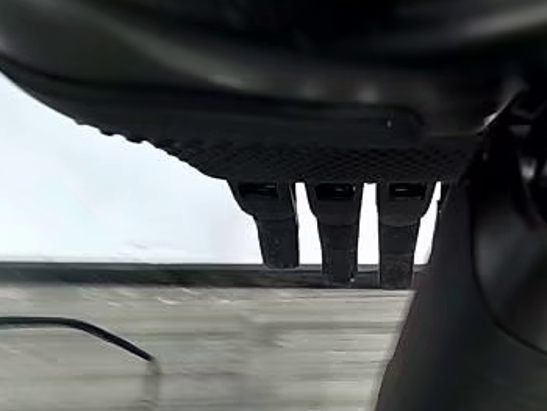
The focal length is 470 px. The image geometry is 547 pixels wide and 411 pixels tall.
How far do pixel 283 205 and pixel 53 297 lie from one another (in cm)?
57.7

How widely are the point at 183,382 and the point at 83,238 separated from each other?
214 mm

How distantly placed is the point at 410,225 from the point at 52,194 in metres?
0.534

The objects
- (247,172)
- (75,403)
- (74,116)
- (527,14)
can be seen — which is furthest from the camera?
(75,403)

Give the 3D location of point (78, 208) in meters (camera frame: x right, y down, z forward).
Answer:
(-0.213, 0.007, 0.598)

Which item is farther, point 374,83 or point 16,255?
point 16,255

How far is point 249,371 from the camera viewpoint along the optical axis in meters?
0.567

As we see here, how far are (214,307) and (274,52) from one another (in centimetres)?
58.0

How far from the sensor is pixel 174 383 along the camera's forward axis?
57.2cm

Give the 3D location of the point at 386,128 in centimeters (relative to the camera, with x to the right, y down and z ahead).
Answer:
(1.4, -1.0, 5.9)

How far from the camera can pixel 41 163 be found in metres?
0.560

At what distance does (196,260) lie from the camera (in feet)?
2.088

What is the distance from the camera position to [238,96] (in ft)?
0.189

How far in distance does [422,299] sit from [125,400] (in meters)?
0.579

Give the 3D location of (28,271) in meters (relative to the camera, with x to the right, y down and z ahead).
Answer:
(-0.293, 0.085, 0.655)

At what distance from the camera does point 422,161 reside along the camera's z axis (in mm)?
78

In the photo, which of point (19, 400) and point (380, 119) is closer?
point (380, 119)

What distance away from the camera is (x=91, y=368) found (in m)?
0.593

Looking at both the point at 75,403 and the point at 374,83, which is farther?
the point at 75,403

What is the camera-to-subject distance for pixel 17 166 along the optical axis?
573 mm

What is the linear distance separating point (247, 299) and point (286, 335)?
6.9 cm

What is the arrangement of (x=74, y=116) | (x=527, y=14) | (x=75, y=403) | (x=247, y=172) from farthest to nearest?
(x=75, y=403)
(x=247, y=172)
(x=74, y=116)
(x=527, y=14)

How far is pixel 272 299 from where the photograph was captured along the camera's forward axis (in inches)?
23.89
